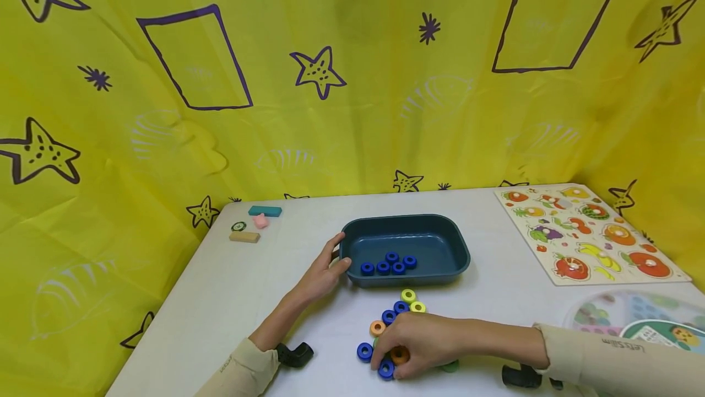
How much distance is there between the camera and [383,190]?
737 millimetres

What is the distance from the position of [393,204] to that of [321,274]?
12.92 inches

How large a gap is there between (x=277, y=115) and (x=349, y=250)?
36.8 centimetres

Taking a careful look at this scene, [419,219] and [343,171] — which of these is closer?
[419,219]

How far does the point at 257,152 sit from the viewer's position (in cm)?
64.0

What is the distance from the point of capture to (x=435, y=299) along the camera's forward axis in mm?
486

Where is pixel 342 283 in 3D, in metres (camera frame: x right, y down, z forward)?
(-0.012, 0.194, 0.536)

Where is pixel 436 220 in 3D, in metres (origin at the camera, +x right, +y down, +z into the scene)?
(0.206, 0.056, 0.610)

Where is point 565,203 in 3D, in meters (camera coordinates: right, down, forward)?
(0.516, 0.011, 0.618)

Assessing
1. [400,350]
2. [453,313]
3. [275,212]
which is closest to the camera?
[400,350]

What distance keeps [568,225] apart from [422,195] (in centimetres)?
32.2

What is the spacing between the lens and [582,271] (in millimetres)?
484

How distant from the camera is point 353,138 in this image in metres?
0.613

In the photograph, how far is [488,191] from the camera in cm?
68.8

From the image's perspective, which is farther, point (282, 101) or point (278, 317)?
point (282, 101)

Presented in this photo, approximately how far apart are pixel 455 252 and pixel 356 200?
1.006 feet

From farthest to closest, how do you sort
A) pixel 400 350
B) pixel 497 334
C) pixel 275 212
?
pixel 275 212
pixel 400 350
pixel 497 334

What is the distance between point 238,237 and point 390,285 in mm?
395

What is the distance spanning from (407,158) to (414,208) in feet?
0.476

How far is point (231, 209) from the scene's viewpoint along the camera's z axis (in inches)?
29.87

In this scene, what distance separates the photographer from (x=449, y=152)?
2.090 ft

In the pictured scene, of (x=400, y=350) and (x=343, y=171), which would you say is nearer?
(x=400, y=350)

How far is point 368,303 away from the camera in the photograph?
19.63 inches
